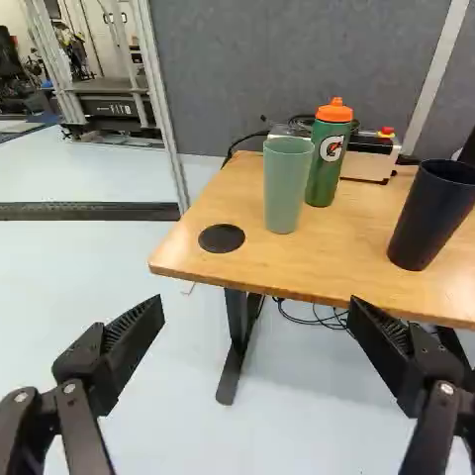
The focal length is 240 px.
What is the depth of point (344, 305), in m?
0.364
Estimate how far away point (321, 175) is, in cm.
51.1
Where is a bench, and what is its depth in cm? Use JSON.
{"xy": [327, 261], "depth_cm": 42.2}
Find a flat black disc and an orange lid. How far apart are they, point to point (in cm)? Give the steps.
Flat black disc: at (223, 238), depth ≈ 46.9 cm
Orange lid: at (334, 113), depth ≈ 43.6 cm
Offset in the image plane ≈ 31.5 cm
Depth offset = 46.9 - 43.6 = 3.3 cm
Distance = √(offset in the image plane² + depth offset²) = √(31.5² + 3.3²) = 31.7 cm
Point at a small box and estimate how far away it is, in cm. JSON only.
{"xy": [366, 163], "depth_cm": 63.1}
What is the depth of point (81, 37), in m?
5.382
